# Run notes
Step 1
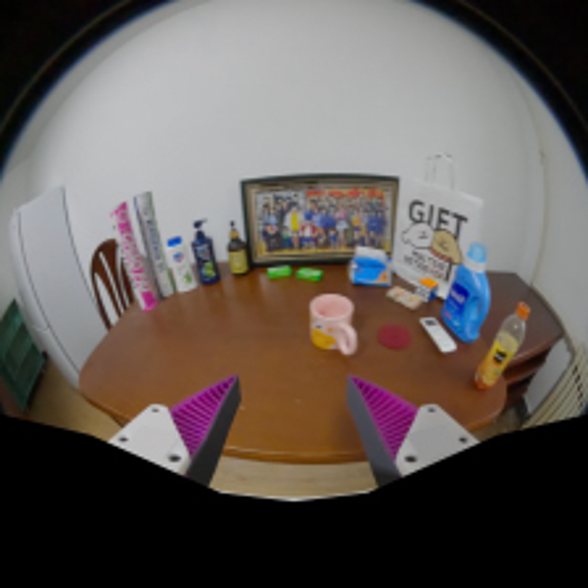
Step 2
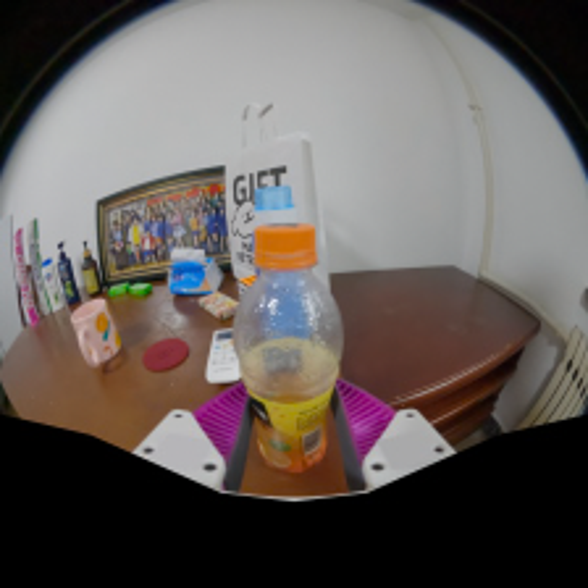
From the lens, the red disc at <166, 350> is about 351 millimeters away.
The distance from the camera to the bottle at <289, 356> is 98 millimeters.
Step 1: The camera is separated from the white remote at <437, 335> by 500 millimeters.
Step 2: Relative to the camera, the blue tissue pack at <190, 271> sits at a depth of 571 millimeters.
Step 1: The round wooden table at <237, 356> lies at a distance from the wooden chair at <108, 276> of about 998 millimeters.
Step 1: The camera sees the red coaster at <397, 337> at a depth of 535 millimeters.
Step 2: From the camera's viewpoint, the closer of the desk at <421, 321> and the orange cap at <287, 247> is the orange cap.
